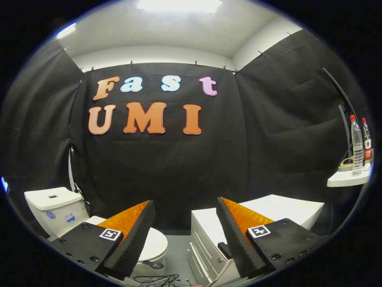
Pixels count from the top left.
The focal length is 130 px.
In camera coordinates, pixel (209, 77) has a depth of 139.4 cm.
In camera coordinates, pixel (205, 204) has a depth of 118.3 cm.
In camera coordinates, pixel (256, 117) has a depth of 121.3 cm.
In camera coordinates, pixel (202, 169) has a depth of 121.2 cm.
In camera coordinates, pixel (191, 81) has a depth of 134.0 cm.
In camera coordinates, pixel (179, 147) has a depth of 120.3 cm.
